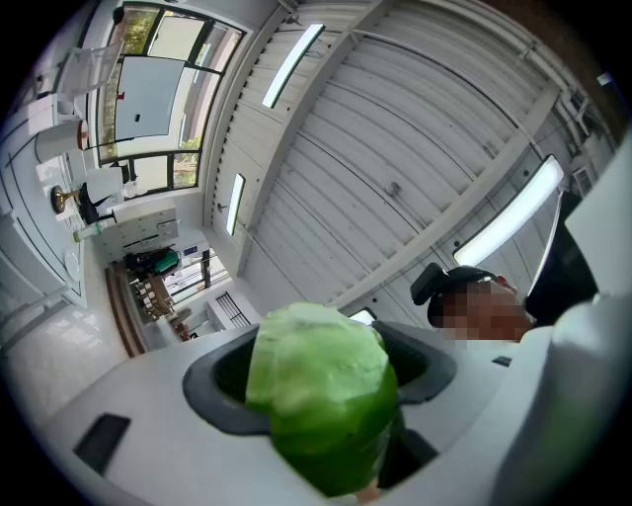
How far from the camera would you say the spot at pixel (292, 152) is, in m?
1.708 m, roughly.
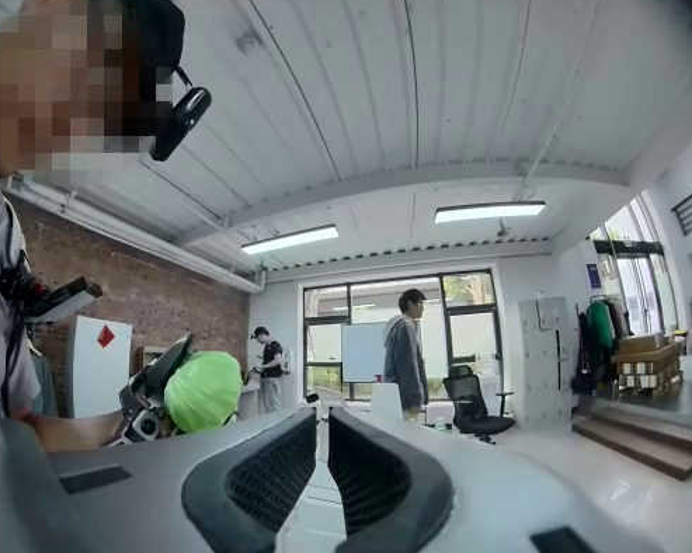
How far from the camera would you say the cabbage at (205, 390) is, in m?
0.157 m, roughly.
